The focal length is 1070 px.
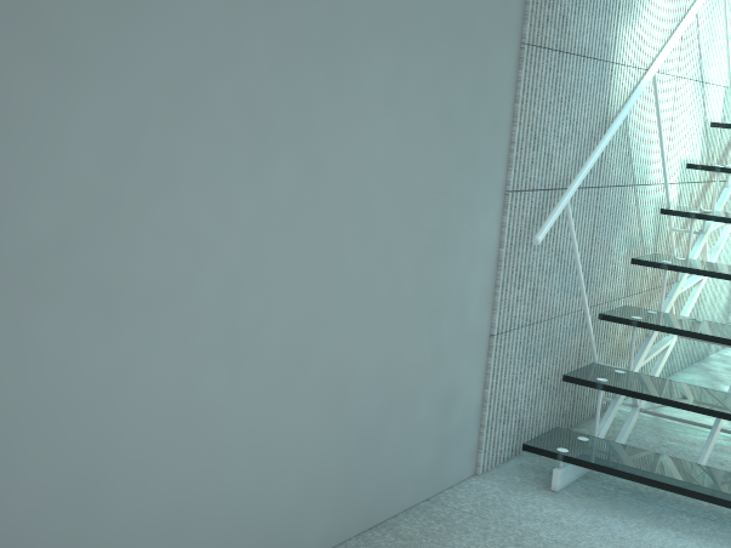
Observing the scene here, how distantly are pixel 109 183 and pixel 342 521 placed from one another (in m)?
1.11

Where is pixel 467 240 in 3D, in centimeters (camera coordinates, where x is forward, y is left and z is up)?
(281, -27, 9)

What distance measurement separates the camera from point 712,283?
4.76m

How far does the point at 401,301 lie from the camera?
2.58 meters

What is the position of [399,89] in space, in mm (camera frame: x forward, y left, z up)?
(2416, -77, 419)

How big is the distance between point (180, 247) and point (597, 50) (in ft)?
6.02

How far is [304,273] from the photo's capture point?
7.34 feet

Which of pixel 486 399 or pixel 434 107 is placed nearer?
pixel 434 107

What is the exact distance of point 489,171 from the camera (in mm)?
2845

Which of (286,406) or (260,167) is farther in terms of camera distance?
(286,406)

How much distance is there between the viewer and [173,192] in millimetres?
1877

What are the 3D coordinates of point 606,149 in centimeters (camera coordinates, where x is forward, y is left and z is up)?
(347, -79, 41)

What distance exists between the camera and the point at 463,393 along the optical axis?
293 cm

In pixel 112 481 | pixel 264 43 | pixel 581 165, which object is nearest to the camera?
pixel 112 481

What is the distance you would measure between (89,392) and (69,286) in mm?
190

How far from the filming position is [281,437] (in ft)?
7.45

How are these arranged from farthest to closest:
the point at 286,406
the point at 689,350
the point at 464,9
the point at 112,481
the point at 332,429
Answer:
the point at 689,350 > the point at 464,9 > the point at 332,429 > the point at 286,406 > the point at 112,481

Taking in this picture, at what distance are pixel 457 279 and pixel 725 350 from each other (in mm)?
2706

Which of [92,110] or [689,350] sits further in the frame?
[689,350]

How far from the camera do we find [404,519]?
2.70 m

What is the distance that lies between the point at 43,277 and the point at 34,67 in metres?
0.32

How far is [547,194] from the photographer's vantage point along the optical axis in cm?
315

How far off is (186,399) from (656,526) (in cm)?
141
